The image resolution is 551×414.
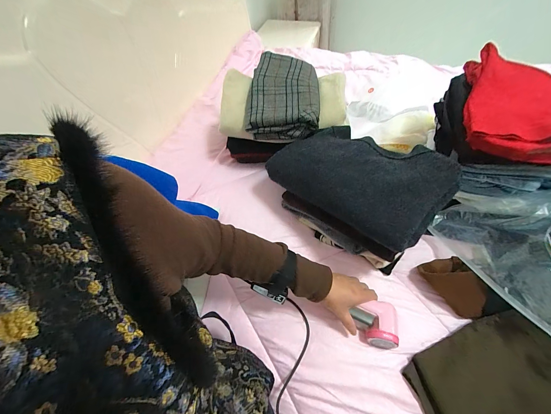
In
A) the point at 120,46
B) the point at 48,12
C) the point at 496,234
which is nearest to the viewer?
the point at 496,234

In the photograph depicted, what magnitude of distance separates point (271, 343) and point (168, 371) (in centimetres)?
39.3

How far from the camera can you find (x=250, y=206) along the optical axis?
26.59 inches

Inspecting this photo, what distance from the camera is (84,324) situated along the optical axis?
0.124m

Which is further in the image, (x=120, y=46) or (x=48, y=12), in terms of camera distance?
(x=120, y=46)

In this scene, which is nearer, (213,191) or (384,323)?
(384,323)

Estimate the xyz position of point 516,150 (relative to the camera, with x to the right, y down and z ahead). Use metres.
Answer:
(0.418, -0.099, 0.432)

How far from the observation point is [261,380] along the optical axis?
0.377 metres

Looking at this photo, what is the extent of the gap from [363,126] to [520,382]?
2.325 feet

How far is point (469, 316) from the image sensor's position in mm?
483

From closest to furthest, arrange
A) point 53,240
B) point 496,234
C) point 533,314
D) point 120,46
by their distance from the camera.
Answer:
point 53,240 < point 533,314 < point 496,234 < point 120,46

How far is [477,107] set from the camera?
0.482m

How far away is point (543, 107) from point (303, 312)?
1.978 feet

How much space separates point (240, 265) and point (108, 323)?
29.2 cm

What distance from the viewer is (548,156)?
425mm

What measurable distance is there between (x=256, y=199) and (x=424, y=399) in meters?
0.536

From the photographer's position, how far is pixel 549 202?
458mm

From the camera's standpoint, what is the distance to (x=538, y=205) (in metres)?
0.469

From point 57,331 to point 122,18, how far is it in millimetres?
871

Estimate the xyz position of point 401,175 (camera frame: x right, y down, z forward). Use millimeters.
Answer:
(237, -59, 469)

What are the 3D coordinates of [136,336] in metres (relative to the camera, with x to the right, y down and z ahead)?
(-0.073, 0.068, 0.131)

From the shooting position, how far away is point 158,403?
13.6 cm

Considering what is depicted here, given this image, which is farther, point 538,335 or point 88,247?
point 538,335
